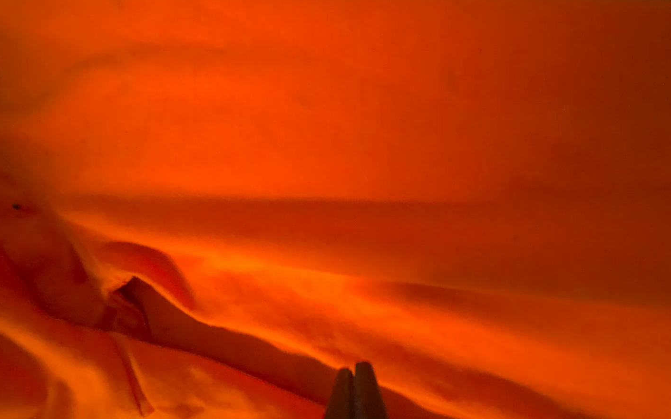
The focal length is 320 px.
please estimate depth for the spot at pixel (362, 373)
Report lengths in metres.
0.086
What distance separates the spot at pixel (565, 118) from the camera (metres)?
0.076
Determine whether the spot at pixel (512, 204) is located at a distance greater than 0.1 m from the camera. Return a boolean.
false
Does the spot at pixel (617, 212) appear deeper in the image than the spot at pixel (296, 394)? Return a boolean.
false
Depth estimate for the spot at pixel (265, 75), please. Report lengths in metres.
0.094
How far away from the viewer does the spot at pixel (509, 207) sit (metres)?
0.085
